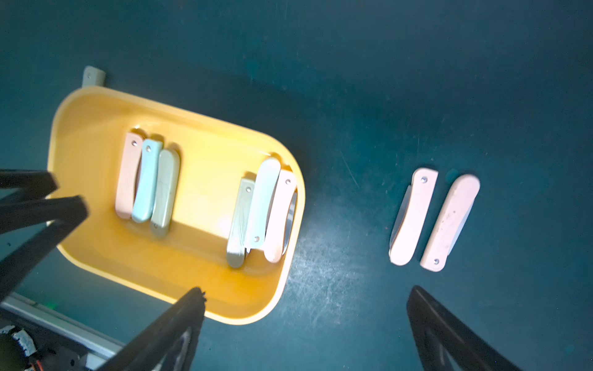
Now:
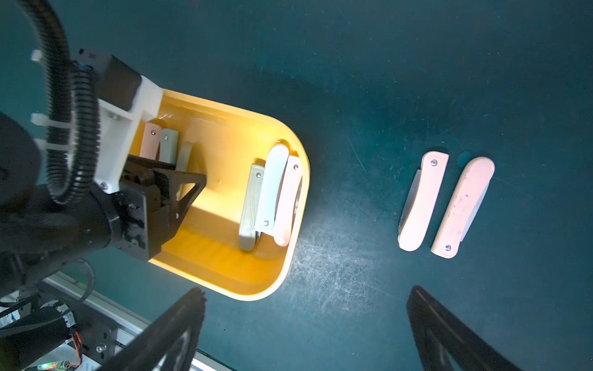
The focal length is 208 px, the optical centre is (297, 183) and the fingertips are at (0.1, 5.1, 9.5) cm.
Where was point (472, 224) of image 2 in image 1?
[458, 239]
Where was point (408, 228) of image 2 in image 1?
[398, 242]
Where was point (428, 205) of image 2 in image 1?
[418, 220]
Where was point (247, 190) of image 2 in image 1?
[236, 205]
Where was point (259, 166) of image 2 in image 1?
[249, 180]
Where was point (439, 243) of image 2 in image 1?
[428, 257]
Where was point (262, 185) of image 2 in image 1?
[252, 199]
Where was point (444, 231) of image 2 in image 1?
[433, 245]
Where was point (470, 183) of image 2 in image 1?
[457, 199]
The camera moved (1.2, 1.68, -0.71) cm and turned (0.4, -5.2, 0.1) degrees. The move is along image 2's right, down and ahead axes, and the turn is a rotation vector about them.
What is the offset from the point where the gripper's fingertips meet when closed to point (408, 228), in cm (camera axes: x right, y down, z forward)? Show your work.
In image 1: (398, 242)
Lens distortion: small
Without the rotation = (398, 242) rotated by (-0.4, 5.2, -0.1) degrees = (423, 246)
Shift in y = 246 - 228 = 18 px
Pixels from centre = 246 - 183 = 63 px
Depth = (focal length · move down - pixels from centre · move ahead) / shift = (208 · 1.68 - 63 · (-0.71)) / 18 = (349.44 - (-44.73)) / 18 = 394.17 / 18 = 21.9 cm
Right of the camera ≈ 11.7 cm
Down from the camera ≈ 4.4 cm
From the fingertips = (right, down, depth) - fingertips = (11.7, 4.4, 21.9) - (0.1, 5.1, 9.5) = (11.6, -0.7, 12.4) cm
Would closing now pinch that exact spot? no
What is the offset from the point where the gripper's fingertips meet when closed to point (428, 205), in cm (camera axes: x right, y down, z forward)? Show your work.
In image 1: (418, 220)
Lens distortion: small, but non-square pixels can throw off triangulation
Estimated depth ≈ 21.0 cm
Right of the camera = (x - centre x) · depth / focal length = (428 - 297) · 21.0 / 208 = 13.2 cm
Down from the camera = (y - centre y) · depth / focal length = (205 - 183) · 21.0 / 208 = 2.2 cm
From the fingertips = (right, down, depth) - fingertips = (13.2, 2.2, 21.0) - (0.1, 5.1, 9.5) = (13.1, -2.9, 11.5) cm
Would closing now pinch that exact spot? no
